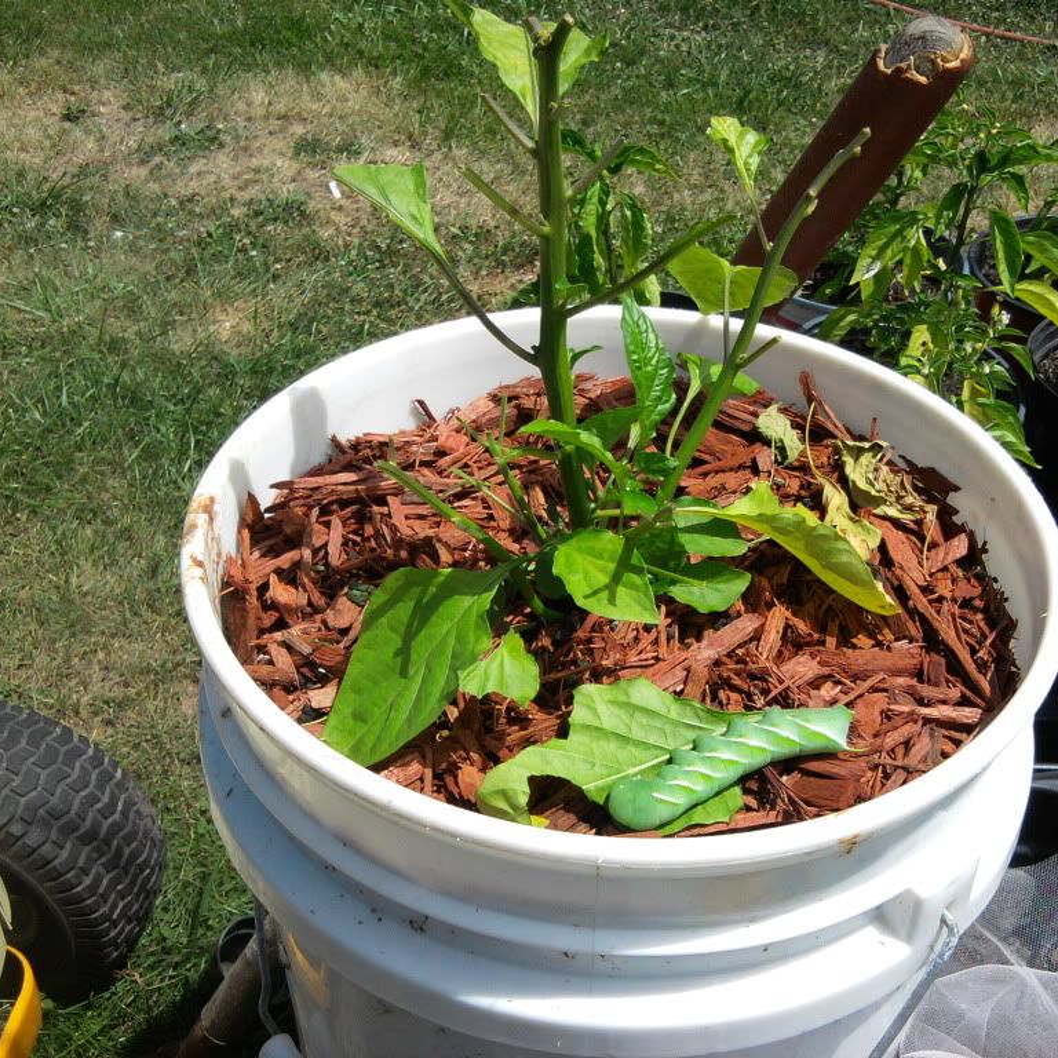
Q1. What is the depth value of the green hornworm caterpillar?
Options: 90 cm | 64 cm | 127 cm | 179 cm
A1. 64 cm

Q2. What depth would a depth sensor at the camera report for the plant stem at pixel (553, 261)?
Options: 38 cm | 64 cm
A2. 64 cm

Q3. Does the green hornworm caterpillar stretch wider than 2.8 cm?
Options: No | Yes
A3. No

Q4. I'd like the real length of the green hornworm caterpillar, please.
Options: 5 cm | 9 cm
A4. 9 cm

